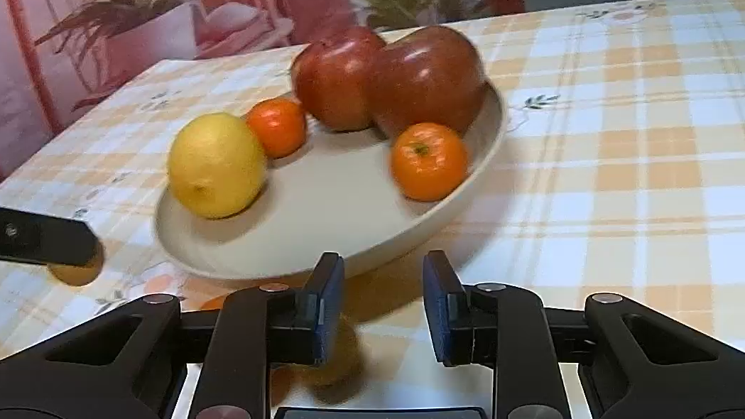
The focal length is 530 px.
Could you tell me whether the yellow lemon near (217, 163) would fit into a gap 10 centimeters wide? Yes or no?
Yes

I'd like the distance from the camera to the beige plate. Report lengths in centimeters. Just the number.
27.3

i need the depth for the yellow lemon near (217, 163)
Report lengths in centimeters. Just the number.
26.1

